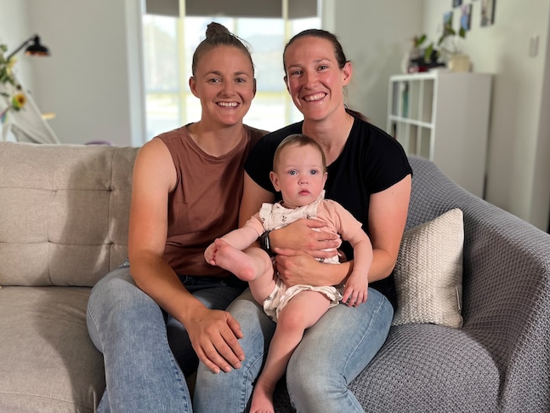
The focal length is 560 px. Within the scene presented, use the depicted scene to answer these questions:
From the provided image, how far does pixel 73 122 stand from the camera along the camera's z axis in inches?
211

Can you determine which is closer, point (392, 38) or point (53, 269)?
point (53, 269)

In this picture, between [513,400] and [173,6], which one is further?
[173,6]

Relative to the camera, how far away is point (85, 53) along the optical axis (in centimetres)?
524

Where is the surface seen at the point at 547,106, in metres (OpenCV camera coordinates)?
(1.69, -0.62, 3.42)

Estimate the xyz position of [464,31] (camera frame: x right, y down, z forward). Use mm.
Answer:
(1487, -1367, 4352)

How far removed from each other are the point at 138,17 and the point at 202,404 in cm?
507

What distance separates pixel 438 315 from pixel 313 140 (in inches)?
20.7

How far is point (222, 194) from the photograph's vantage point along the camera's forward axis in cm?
150

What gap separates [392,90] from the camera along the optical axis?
521 cm

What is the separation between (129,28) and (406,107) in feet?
8.84

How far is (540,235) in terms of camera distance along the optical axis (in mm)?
1325

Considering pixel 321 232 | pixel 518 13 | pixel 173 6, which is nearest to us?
pixel 321 232

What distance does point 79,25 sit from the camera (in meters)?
5.19

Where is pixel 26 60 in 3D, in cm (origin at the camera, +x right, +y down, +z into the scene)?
(-219, -129, 504)

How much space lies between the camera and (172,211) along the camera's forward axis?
4.91ft

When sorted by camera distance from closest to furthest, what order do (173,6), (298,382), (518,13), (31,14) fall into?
(298,382), (518,13), (31,14), (173,6)

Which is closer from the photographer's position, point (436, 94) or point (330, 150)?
point (330, 150)

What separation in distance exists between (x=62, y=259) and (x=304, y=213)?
80cm

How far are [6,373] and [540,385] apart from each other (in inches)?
45.3

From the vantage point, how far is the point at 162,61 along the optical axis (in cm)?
676

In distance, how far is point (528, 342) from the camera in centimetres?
116

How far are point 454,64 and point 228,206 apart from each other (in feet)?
10.6
